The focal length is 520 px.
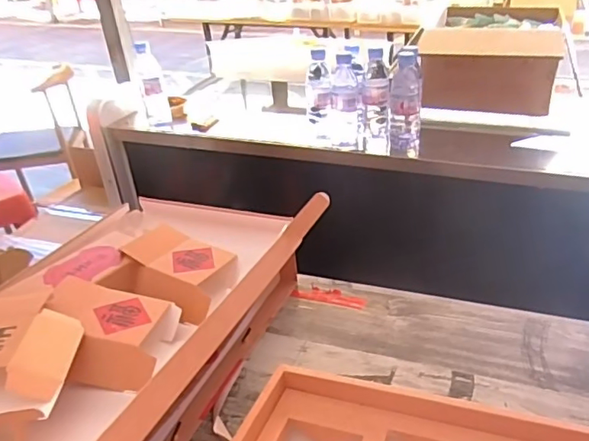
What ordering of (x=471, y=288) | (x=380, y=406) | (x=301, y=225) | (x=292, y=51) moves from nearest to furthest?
1. (x=380, y=406)
2. (x=301, y=225)
3. (x=471, y=288)
4. (x=292, y=51)

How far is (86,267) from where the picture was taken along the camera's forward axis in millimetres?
708

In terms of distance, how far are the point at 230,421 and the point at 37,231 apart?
4.627 ft

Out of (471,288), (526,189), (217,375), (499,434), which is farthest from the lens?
(471,288)

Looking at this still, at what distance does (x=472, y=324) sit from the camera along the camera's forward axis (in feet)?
2.370

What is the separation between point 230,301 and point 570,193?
81.9 centimetres

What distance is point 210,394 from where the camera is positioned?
0.647m

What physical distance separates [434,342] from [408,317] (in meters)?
0.064

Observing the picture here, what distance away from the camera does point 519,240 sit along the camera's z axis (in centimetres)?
114.4

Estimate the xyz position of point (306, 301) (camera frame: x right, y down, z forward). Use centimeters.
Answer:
(1.9, 12.6, 80.7)

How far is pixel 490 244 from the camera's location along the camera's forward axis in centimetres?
117.0

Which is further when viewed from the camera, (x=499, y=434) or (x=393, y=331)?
(x=393, y=331)

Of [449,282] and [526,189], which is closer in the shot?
[526,189]

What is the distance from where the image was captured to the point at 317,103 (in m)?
1.153

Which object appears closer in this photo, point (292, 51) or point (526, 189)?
point (526, 189)

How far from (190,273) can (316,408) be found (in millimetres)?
242

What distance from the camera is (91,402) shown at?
546 millimetres

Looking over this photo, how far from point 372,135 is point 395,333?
0.566 m

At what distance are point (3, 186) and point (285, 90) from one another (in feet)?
3.601

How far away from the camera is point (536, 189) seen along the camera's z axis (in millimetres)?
1096

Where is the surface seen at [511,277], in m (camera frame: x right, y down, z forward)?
(0.503, 0.132, 1.168)

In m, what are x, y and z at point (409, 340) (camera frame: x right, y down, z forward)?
(0.159, 0.166, 0.705)

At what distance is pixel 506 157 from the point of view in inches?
43.56
